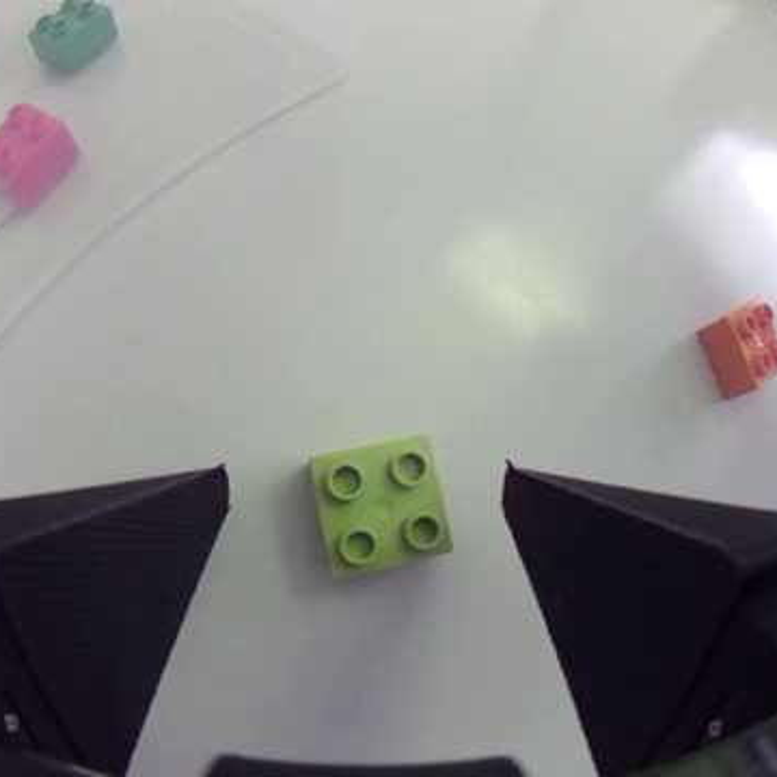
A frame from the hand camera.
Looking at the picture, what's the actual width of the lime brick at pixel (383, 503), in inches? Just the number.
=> 1.2
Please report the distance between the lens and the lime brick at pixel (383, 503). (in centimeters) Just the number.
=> 11.6
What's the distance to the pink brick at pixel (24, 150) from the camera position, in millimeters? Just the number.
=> 133
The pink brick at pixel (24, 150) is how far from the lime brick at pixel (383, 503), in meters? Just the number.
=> 0.167
